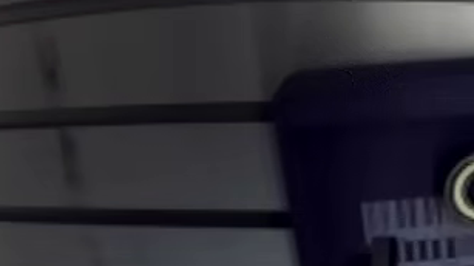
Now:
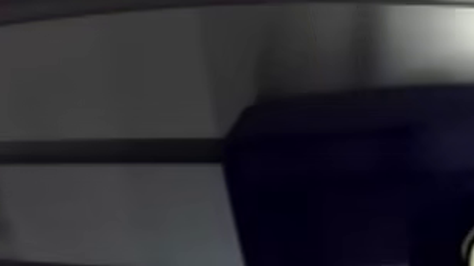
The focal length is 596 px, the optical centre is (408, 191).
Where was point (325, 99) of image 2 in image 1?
[346, 70]
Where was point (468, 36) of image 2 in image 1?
[452, 24]
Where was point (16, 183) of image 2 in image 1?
[93, 141]
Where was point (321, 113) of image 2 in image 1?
[345, 78]
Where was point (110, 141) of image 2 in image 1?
[176, 106]
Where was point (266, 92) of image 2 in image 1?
[302, 66]
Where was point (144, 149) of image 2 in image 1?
[204, 111]
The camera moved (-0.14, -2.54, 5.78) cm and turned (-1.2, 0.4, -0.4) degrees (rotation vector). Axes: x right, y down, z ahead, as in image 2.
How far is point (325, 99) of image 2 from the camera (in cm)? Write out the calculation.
Match in image 1: (346, 70)
Lens distortion: small
With the camera's turn undone = (346, 70) rotated by (1.2, -0.4, 0.4) degrees = (342, 56)
Disparity in y = 56 - 99 = -43 px
Pixels from centre = 56 - 191 = -135 px
Depth = (focal length × move down - pixels from centre × move ahead) / disparity = (596 × (-2.54) - (-135) × 5.78) / (-43) = (-1513.84 - (-780.3)) / (-43) = -733.54 / (-43) = 17.1 cm
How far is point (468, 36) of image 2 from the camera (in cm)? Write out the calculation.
Match in image 1: (452, 24)
Lens distortion: too large to triangulate
Depth by eye ≈ 16.6 cm
